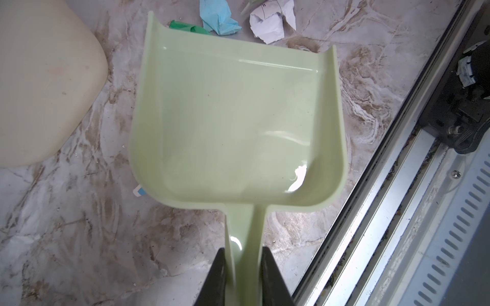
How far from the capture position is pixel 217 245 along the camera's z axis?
0.206 m

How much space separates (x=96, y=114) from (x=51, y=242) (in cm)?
15.3

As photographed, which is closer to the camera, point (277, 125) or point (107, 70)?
point (277, 125)

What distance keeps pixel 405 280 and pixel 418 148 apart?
0.151 m

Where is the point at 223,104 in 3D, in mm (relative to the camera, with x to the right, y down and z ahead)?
(-13, -37, 121)

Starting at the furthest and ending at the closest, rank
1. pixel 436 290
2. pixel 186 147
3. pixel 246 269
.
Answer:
pixel 436 290
pixel 186 147
pixel 246 269

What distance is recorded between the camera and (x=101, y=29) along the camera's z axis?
0.238m

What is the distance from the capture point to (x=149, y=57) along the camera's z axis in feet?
0.348

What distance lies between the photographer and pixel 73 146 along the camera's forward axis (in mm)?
219

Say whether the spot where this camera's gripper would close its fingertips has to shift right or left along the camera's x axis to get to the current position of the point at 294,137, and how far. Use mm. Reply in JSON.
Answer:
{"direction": "right", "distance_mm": 39}

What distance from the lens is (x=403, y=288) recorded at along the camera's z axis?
0.655 ft

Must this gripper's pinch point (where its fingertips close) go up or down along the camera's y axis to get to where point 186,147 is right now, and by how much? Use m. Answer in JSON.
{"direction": "up", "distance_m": 0.059}

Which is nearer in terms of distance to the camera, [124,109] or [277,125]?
[277,125]

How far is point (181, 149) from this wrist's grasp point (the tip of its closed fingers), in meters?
0.072

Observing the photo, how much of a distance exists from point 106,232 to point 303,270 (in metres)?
0.241

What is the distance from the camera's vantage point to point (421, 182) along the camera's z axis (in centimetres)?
21.7

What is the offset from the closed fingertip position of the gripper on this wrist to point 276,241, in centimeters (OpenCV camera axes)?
(4.2, 3.9, 11.3)

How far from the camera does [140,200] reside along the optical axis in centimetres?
21.2

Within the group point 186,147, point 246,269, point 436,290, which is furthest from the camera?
point 436,290

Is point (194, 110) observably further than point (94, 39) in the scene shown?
No

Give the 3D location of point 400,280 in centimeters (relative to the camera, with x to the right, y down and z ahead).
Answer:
(18.6, 13.1, 20.1)

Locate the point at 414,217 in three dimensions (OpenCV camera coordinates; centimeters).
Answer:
(21.2, 6.4, 21.0)

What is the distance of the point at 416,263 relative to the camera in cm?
20.3

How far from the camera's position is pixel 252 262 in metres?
0.080

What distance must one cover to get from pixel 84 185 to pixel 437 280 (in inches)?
17.23

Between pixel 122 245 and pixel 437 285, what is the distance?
37.4 centimetres

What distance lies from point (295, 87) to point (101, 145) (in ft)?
0.783
